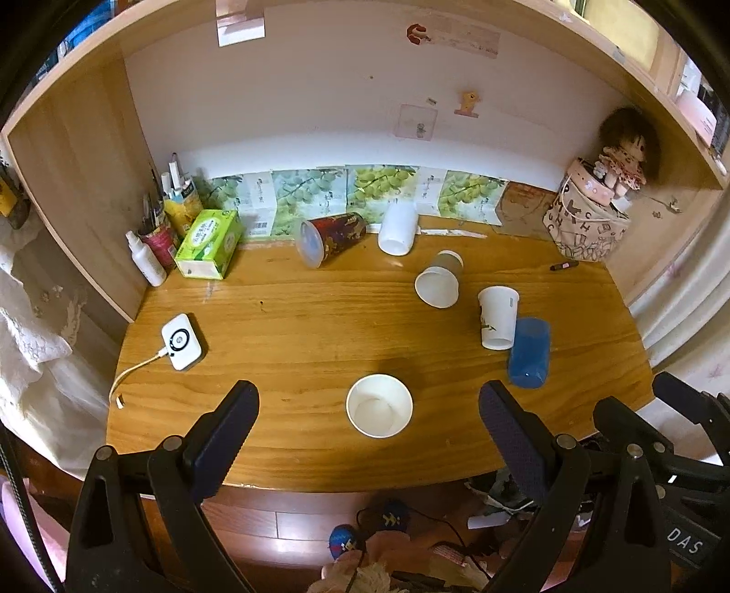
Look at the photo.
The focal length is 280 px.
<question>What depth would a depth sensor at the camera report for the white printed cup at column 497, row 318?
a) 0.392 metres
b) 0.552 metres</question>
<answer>a) 0.392 metres</answer>
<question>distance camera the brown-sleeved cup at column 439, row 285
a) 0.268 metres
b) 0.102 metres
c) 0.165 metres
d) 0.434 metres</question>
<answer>d) 0.434 metres</answer>
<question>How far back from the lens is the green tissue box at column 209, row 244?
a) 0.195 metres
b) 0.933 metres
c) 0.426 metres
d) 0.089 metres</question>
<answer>c) 0.426 metres</answer>
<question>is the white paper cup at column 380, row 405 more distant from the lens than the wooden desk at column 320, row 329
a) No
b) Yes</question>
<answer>a) No</answer>
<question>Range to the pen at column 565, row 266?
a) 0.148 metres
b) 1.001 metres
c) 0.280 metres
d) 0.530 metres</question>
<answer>d) 0.530 metres</answer>
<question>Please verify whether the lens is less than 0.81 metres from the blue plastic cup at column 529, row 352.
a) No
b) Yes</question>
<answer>b) Yes</answer>
